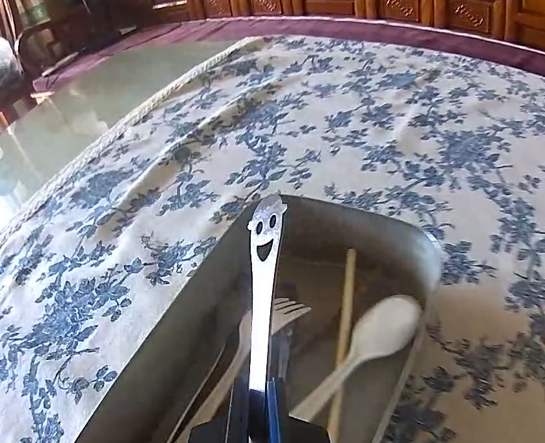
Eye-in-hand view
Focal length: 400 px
Input: Please tell me whether point (93, 262) or point (501, 348) is farther from the camera.
Output: point (93, 262)
Input: does point (52, 416) exceed 33 centimeters in distance from the camera
(yes/no)
Output: no
Input: What's the distance from my viewpoint to point (177, 32)? Round it.
Output: approximately 136 centimeters
Input: distance camera point (291, 288)
Round it.
Output: approximately 26 centimeters
Input: What's the camera's distance to point (249, 340)? Round it.
Output: approximately 20 centimeters
Input: Point (229, 251) is how far from the camera? Round it.
Output: approximately 24 centimeters
